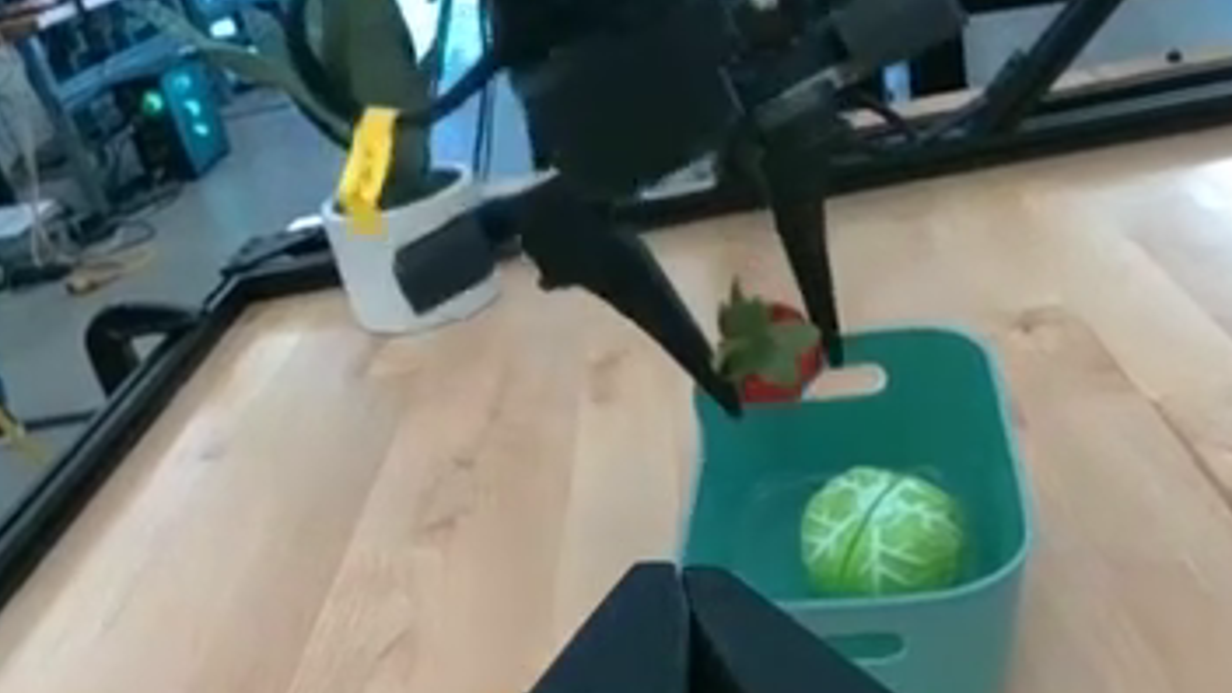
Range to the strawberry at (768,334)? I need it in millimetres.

351 mm.

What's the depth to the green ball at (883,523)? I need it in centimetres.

34.3 cm.

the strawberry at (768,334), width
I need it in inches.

1.2 in.

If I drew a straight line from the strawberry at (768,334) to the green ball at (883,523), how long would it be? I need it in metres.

0.067 m.

